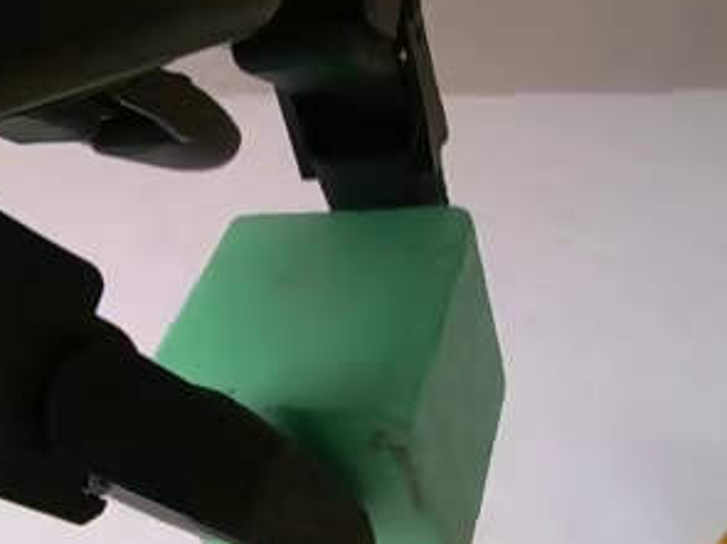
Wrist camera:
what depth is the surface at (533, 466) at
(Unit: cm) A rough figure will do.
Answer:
37 cm
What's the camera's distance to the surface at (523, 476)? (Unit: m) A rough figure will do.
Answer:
0.36 m
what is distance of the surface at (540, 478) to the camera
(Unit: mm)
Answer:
361 mm
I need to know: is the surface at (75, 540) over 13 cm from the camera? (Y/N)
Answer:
Y
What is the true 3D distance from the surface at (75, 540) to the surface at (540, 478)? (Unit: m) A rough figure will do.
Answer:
0.16 m
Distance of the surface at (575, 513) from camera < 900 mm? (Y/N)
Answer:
Y
